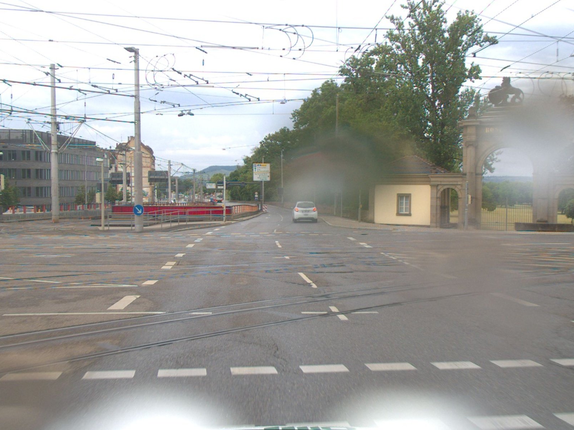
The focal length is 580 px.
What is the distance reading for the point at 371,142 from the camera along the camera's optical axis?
5635 centimetres

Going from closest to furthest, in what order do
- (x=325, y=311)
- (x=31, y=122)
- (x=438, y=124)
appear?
1. (x=325, y=311)
2. (x=31, y=122)
3. (x=438, y=124)

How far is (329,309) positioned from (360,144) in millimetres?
47131

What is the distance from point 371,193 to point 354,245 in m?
28.6

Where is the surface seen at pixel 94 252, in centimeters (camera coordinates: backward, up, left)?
(-1846, -115, 614)

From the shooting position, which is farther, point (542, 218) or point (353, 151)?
point (353, 151)

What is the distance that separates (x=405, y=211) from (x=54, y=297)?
41723 millimetres

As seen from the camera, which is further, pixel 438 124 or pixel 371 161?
pixel 438 124

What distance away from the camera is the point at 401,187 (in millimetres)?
49048

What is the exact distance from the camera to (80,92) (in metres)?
29.6

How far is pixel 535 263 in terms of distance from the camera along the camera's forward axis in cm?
1661

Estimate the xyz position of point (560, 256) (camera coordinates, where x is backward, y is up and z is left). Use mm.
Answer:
(-18967, -1268, -8903)

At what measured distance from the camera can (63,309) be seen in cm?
864

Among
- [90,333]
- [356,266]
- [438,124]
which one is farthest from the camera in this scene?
[438,124]

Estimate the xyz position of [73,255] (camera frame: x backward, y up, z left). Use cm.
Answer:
(-1763, -117, 653)

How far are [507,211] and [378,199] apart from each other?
412 inches

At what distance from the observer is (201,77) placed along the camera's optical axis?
63.4 feet

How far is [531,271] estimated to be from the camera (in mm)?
14687

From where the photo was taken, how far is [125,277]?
12892mm

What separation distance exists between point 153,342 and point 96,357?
0.81m

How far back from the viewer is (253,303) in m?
9.41

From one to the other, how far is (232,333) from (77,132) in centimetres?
4267

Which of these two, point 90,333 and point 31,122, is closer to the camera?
point 90,333
